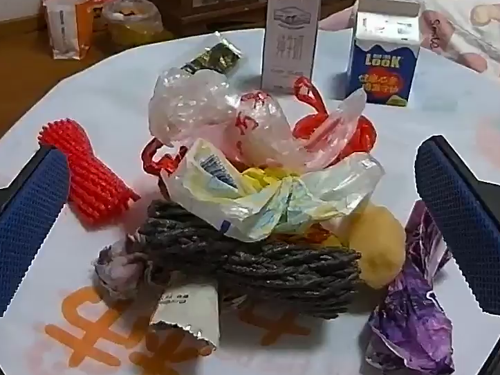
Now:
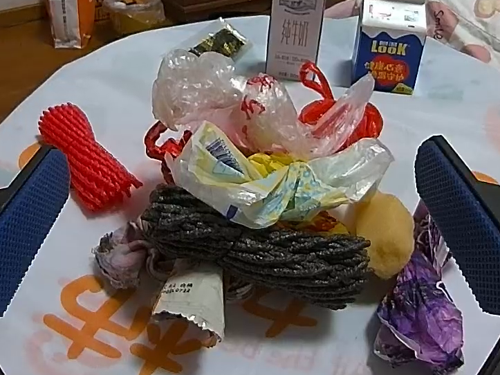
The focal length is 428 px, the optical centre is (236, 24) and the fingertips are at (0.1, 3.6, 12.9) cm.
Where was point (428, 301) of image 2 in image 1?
[418, 311]
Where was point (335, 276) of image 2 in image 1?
[326, 287]
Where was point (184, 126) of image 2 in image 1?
[180, 143]
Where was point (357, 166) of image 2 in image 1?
[347, 180]
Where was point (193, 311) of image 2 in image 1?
[189, 321]
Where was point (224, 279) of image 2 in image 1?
[219, 290]
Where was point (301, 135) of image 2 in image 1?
[294, 150]
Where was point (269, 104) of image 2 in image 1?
[262, 119]
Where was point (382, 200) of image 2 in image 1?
[374, 212]
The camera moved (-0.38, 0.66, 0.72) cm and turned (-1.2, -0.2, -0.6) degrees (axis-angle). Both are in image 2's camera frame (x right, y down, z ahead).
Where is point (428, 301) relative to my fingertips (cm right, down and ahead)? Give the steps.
Same point in image 1: (418, 311)
Lens distortion: too large to triangulate
Estimated depth ≈ 17.8 cm
Right of the camera ≈ 10.4 cm
Down from the camera ≈ 15.0 cm
From the fingertips = (right, down, depth) − fingertips = (10.4, 15.0, 17.8) − (0.1, 3.6, 12.9) = (10.3, 11.4, 4.9) cm
Is that point where the fingertips would close? no
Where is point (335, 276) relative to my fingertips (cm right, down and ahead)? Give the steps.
Same point in image 1: (326, 287)
Lens distortion: too large to triangulate
Estimated depth ≈ 19.0 cm
Right of the camera ≈ 5.1 cm
Down from the camera ≈ 13.1 cm
From the fingertips = (right, down, depth) − fingertips = (5.1, 13.1, 19.0) − (0.1, 3.6, 12.9) = (5.0, 9.5, 6.1) cm
Is that point where the fingertips would close? no
